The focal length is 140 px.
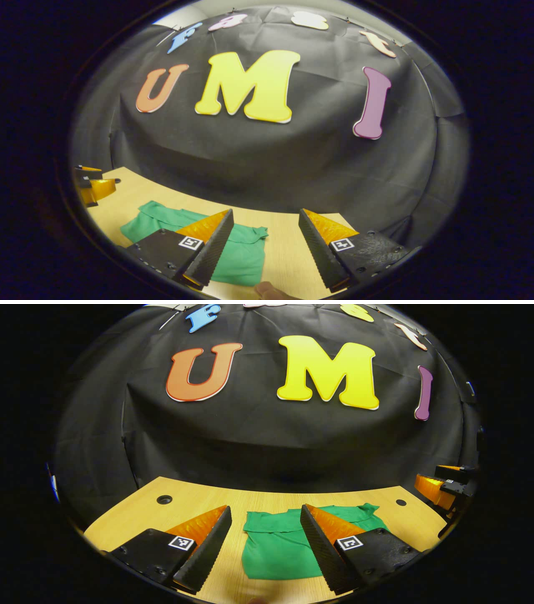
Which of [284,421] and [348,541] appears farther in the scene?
[284,421]

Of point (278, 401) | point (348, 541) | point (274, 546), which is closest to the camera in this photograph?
point (348, 541)

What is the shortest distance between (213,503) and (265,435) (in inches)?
13.34

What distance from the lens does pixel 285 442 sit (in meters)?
0.499

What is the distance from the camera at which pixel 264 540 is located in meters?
0.266

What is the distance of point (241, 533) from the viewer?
0.961 ft

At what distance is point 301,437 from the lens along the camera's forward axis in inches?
19.34

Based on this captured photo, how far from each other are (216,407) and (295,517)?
51.9cm

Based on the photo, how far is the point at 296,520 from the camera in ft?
1.137

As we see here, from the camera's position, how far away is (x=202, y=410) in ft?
1.494

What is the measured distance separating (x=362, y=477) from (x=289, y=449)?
0.422 meters

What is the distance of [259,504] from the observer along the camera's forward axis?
0.439m

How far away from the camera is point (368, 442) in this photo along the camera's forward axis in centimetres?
48.2

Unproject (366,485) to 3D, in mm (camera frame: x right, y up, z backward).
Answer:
(523, -178, -541)

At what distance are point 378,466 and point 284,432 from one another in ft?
1.708

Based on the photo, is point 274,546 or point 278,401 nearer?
point 274,546

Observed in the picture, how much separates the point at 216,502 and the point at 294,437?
0.395 meters

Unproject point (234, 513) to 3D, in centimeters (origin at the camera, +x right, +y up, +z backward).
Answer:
(-10.1, -20.8, -37.8)

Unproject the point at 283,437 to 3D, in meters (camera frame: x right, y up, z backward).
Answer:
(0.062, 0.076, -0.493)

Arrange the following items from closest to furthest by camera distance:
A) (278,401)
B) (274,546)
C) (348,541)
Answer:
(348,541), (274,546), (278,401)

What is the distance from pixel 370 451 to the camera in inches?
19.29

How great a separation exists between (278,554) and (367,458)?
1.918ft
